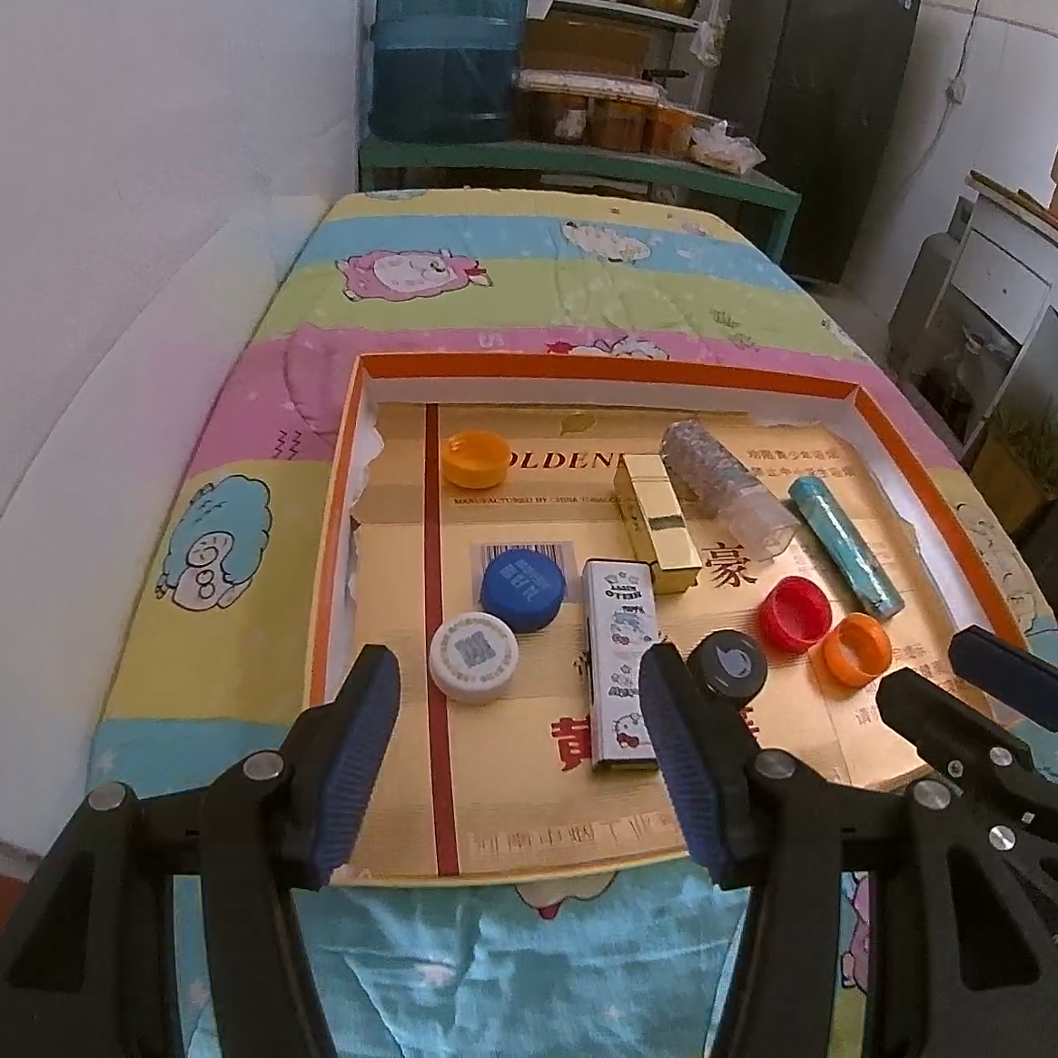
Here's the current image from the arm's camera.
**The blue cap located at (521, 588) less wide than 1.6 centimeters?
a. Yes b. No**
b.

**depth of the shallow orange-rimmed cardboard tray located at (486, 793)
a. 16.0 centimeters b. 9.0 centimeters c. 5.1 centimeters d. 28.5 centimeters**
a.

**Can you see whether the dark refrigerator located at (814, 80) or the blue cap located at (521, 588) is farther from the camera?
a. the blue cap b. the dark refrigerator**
b.

